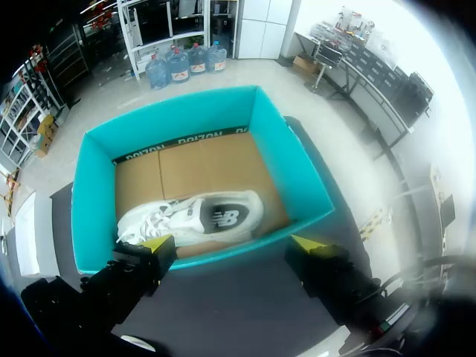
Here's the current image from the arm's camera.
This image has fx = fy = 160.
> How wide do my fingers need to spread to hold the sneaker?
A: 70 millimetres
B: 36 millimetres
A
